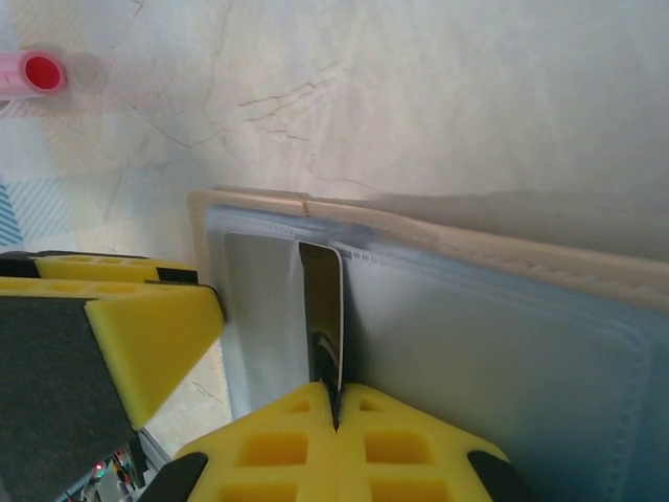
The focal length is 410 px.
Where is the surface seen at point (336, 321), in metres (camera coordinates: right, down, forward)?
(0.001, 0.016, 0.093)

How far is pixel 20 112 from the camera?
0.337 m

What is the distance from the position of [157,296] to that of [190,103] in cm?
6.4

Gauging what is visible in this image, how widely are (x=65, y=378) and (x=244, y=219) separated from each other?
60 millimetres

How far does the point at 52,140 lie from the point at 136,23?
0.184 metres

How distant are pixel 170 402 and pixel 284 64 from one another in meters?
0.221

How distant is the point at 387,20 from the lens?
0.243 feet

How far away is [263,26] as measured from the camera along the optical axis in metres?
0.098

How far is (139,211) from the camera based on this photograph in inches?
7.70

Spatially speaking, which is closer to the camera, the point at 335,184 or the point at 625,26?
the point at 625,26

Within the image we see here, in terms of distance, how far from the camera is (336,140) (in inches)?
3.59

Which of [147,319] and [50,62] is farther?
[50,62]

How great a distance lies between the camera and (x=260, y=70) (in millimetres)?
103

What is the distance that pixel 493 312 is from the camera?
6.7 centimetres

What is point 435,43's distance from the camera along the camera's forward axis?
69 millimetres

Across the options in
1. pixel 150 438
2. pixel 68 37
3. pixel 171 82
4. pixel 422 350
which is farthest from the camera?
pixel 150 438

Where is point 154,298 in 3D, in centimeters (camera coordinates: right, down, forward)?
(-4.7, 1.2, 11.0)

